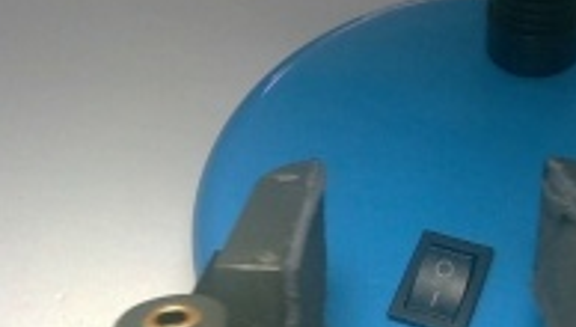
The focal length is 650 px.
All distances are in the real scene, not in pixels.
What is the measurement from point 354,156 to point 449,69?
36 mm

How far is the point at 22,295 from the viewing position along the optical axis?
171mm

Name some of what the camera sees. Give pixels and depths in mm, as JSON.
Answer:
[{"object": "black rocker switch", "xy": [440, 283], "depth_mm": 120}]

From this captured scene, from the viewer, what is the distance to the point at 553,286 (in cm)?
9.1

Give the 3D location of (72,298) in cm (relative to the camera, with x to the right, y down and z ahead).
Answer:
(-5.3, 3.4, 16.8)

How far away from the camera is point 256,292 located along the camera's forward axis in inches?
2.96

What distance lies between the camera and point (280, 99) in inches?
6.48

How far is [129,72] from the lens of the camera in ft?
0.74

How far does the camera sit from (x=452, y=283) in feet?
0.39

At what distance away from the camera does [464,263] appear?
0.396ft

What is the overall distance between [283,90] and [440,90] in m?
0.04

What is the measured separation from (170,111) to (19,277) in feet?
0.21

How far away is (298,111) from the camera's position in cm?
16.1

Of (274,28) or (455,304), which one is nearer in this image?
(455,304)

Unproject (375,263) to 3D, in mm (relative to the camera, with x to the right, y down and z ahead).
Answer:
(18, 20, 128)

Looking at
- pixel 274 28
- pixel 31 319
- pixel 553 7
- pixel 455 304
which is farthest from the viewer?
pixel 274 28

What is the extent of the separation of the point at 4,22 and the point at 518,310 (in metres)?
0.22

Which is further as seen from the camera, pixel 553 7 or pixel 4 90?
pixel 4 90
